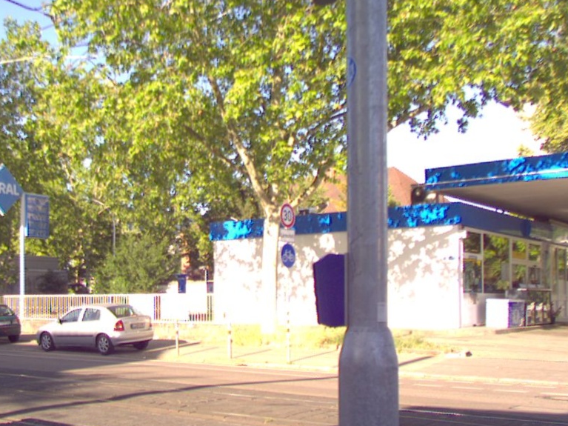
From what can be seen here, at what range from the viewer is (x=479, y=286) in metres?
26.0

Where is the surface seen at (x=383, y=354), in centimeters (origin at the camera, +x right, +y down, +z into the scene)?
(243, 345, 1877)

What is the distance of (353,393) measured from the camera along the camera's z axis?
1128cm

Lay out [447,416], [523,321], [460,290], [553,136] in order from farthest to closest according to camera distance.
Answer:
[553,136]
[523,321]
[460,290]
[447,416]

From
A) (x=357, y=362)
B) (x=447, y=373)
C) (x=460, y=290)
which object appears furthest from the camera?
(x=460, y=290)

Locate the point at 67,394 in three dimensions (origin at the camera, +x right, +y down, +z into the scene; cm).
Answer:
(-310, 252, 1013)

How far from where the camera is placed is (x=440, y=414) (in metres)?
8.88

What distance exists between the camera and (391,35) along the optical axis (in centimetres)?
202

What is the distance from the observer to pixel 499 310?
24.7 metres

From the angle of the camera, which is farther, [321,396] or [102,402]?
[321,396]

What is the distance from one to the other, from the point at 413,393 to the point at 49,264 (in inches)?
1951

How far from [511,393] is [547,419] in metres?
3.53

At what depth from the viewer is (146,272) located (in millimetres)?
30877

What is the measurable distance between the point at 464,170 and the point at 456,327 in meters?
4.65

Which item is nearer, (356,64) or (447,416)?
(356,64)

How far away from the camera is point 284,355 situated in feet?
63.1

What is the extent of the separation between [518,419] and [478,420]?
539mm

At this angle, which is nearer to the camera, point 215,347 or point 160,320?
point 215,347

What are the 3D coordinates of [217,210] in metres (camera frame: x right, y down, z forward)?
(-5.74, -0.20, 62.68)

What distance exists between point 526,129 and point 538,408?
192ft

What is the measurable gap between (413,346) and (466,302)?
5653mm

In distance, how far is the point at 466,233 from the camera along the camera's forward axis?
23853mm

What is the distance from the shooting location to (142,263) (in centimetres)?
3143
